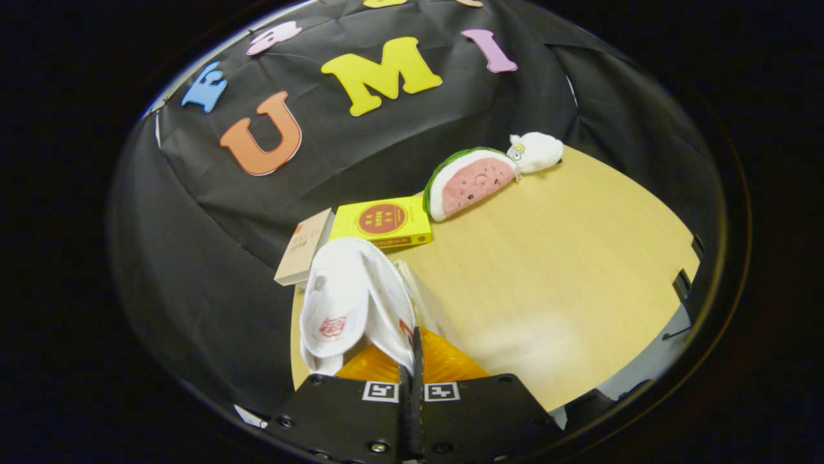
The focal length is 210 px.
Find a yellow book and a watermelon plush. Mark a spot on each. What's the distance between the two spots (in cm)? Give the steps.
Yellow book: pixel (384, 221), depth ~ 54.8 cm
Watermelon plush: pixel (479, 169), depth ~ 50.7 cm
Gap across the image ~ 29.5 cm
Depth gap = 54.8 - 50.7 = 4.1 cm
Straight-line distance = sqrt(gap across the image**2 + depth gap**2) = sqrt(29.5**2 + 4.1**2) = 29.8 cm
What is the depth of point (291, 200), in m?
0.719
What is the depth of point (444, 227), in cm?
57.3
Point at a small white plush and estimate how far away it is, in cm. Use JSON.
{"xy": [536, 149], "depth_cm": 50.3}
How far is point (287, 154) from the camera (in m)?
0.597
